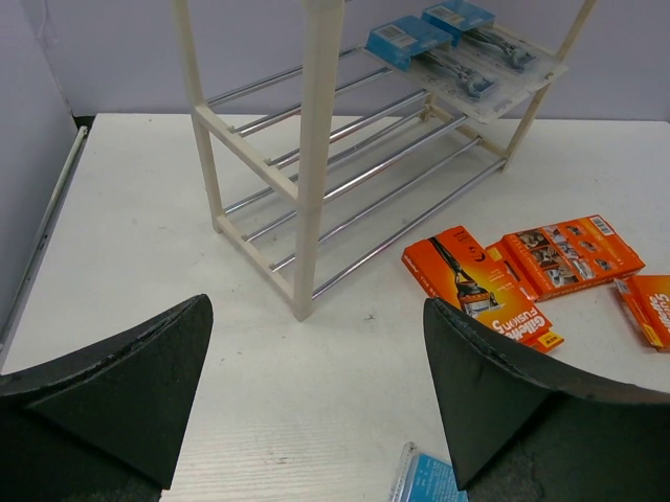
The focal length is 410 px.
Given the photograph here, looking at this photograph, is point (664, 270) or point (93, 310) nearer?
point (93, 310)

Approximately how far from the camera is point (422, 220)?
599 millimetres

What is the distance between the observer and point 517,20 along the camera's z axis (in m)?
0.644

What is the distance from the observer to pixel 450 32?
0.524 metres

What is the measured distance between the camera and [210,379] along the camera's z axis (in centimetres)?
43.6

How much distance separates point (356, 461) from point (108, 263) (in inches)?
14.83

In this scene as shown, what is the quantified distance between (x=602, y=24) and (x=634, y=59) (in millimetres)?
114

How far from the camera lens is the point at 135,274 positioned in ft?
1.655

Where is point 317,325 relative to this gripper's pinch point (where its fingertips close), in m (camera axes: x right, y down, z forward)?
(-0.013, 0.065, 0.336)

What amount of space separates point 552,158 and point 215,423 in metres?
0.687

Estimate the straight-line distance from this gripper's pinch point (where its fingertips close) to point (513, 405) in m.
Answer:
0.083

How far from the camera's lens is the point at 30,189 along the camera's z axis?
1.846 feet

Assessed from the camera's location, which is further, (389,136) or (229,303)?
(389,136)

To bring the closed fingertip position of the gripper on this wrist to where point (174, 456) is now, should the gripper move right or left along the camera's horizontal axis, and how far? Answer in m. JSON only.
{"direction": "left", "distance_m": 0.039}

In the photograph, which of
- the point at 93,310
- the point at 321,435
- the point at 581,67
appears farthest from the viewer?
the point at 581,67

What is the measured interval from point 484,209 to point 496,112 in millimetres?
209

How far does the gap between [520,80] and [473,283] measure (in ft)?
0.833

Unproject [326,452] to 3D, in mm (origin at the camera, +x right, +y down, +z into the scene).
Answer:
(-6, 193, 402)

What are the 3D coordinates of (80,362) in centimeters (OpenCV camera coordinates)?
(-5.2, 2.2, 8.4)

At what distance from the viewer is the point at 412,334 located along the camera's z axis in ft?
1.609

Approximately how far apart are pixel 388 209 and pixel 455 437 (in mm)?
515

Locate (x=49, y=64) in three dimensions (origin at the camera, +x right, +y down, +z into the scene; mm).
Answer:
(-426, -289, 613)

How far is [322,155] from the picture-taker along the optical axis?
296mm

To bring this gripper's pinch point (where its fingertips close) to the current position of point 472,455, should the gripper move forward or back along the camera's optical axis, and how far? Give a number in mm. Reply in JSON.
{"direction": "back", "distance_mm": 51}

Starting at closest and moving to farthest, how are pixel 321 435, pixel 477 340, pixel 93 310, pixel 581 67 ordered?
pixel 477 340 → pixel 321 435 → pixel 93 310 → pixel 581 67

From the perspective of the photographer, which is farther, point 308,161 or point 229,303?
point 229,303

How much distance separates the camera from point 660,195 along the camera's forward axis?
0.691 m
